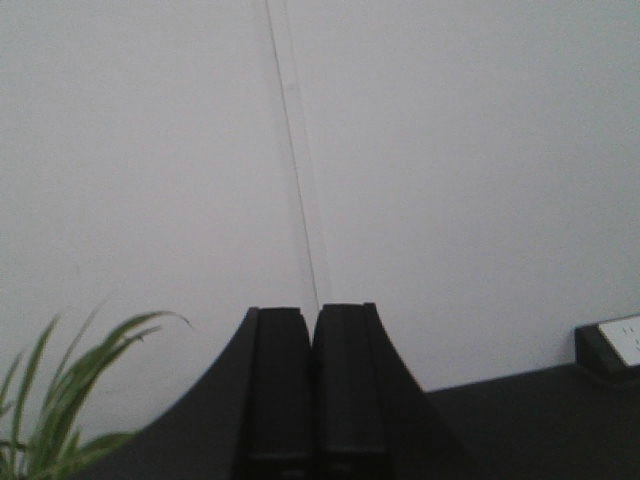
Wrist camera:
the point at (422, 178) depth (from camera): 82 centimeters
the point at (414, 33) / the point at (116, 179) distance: 52 centimeters
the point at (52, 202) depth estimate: 75 centimeters
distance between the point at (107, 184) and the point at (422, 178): 50 centimeters
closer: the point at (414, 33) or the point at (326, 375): the point at (326, 375)
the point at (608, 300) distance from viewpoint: 90 centimeters
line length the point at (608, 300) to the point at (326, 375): 98 centimeters
